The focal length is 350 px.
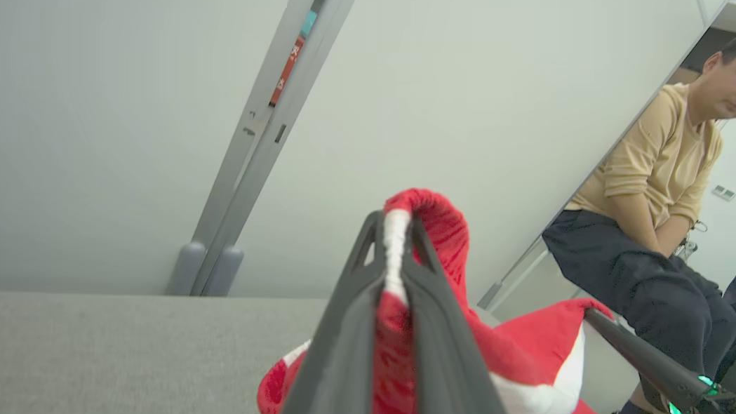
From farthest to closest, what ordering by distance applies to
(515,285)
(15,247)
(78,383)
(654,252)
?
(515,285), (654,252), (15,247), (78,383)

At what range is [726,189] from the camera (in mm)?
2732

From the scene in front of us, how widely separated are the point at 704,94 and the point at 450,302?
55.11 inches

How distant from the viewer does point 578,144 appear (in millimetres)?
977

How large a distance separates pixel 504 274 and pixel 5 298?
1275 millimetres

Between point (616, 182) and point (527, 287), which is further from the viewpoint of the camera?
point (527, 287)

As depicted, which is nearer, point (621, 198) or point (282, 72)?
point (282, 72)

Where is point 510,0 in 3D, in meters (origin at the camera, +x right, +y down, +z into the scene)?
(0.266, -0.387, 0.618)

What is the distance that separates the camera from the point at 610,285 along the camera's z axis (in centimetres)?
97.8

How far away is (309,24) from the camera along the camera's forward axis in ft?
1.652

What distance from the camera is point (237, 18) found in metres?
0.461

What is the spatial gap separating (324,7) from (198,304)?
17.22 inches

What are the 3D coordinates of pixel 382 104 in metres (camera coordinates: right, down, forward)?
(0.028, -0.192, 0.630)

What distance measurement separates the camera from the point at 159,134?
0.503m

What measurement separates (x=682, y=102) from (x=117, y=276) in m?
1.536

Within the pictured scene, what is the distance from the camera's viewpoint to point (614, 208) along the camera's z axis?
1.035 meters

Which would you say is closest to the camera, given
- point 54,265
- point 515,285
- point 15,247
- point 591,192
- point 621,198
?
point 15,247

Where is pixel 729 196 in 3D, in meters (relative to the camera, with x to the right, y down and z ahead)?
(3.095, -0.085, 2.721)

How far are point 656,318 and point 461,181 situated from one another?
2.084ft

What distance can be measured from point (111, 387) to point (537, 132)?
3.067 feet

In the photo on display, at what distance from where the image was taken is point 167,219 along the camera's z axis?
0.583 metres

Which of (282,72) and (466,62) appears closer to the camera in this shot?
(282,72)

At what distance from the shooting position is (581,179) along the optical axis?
43.48 inches
